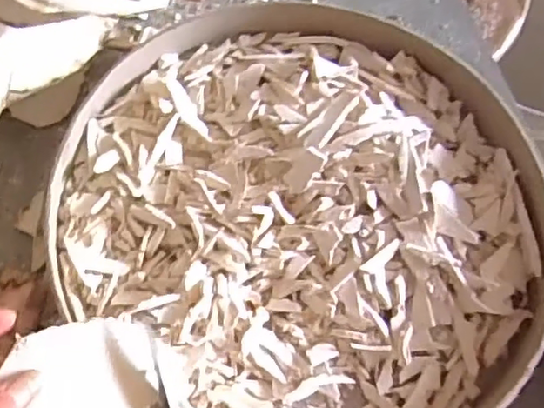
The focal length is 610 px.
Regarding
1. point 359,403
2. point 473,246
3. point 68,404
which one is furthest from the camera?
point 473,246

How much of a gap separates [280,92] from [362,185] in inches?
3.20

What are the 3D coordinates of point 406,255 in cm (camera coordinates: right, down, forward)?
(8.0, 3.1, 38.5)

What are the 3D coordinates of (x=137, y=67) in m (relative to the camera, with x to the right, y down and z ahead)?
(-0.095, -0.097, 0.419)

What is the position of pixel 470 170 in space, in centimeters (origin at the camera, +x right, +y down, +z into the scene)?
(13.0, -2.2, 42.5)

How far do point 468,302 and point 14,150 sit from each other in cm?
31.6

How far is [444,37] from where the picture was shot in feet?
1.586

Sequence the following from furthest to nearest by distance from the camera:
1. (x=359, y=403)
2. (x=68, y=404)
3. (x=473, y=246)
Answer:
(x=473, y=246) > (x=359, y=403) > (x=68, y=404)

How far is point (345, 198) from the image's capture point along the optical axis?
401 mm

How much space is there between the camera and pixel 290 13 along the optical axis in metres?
0.446

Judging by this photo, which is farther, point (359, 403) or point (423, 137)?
point (423, 137)

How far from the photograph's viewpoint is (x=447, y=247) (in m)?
0.393

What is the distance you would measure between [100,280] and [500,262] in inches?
9.64

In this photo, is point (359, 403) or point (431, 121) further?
point (431, 121)

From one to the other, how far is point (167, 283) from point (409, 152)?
17.3cm

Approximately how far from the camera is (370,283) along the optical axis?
37.5 centimetres

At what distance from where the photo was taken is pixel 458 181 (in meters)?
0.415

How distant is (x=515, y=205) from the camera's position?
0.410 m

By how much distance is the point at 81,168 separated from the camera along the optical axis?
39.8cm

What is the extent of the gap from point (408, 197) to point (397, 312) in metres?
0.072

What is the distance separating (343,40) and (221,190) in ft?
0.511

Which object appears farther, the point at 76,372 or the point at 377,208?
the point at 377,208

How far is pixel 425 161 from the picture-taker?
405 millimetres
